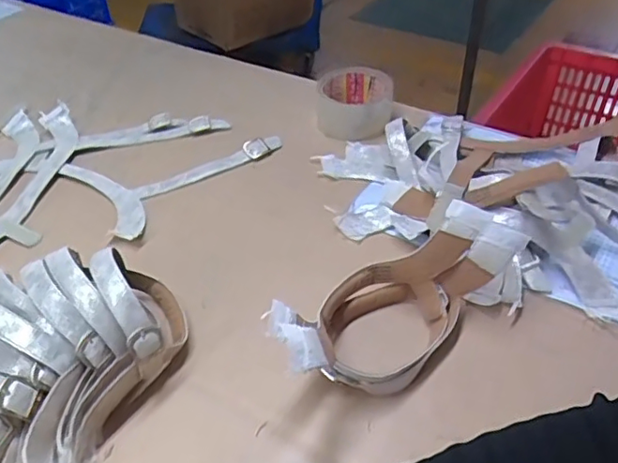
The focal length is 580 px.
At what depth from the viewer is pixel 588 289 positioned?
48.9 cm

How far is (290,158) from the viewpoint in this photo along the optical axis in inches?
25.90

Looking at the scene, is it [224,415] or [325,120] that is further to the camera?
[325,120]

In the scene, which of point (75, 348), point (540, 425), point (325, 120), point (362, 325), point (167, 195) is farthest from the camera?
point (325, 120)

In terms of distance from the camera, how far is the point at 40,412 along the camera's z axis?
14.77 inches

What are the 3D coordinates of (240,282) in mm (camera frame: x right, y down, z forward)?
(-63, 47, 534)

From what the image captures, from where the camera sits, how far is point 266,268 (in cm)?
54.9

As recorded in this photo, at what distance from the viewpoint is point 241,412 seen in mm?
424

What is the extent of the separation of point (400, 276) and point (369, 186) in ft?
0.524

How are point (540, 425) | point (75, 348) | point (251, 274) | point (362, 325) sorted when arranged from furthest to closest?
point (251, 274), point (362, 325), point (75, 348), point (540, 425)

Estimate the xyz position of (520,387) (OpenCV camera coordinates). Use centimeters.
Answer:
(16.0, 11.9, 44.3)

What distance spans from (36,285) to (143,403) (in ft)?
0.384

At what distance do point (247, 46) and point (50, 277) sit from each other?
7.453ft

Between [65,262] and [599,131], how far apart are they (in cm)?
54.2

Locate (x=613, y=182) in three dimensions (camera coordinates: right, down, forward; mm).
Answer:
(303, -49, 581)

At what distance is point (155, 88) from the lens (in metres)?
0.804

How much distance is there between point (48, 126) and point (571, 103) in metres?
0.889

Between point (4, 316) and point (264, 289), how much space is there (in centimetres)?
21.3

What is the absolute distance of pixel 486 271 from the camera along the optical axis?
0.451 meters

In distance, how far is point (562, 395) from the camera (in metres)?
0.437

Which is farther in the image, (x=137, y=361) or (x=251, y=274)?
(x=251, y=274)

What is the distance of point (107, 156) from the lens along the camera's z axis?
2.198ft

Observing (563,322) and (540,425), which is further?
(563,322)
